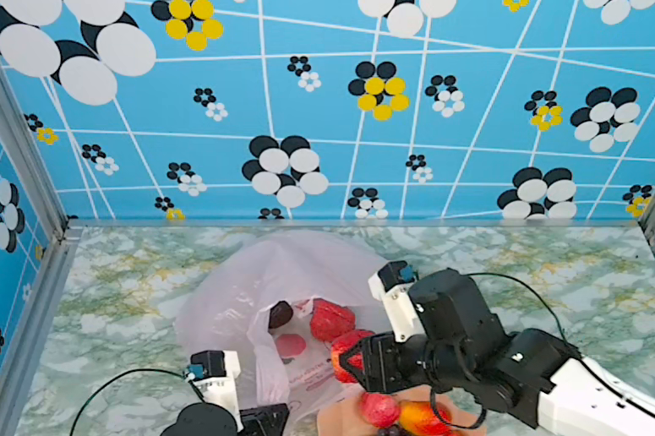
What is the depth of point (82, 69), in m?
1.012
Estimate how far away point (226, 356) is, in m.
0.690
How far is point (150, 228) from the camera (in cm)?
122.5
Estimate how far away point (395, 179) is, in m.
1.200
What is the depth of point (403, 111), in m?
1.084
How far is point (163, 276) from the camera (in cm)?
114.5
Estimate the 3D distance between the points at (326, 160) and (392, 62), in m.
0.226
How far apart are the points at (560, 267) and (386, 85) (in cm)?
46.9
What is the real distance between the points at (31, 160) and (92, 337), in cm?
34.6
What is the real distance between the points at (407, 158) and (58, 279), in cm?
69.5
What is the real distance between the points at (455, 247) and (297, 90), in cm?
42.2
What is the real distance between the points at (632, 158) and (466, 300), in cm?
73.5
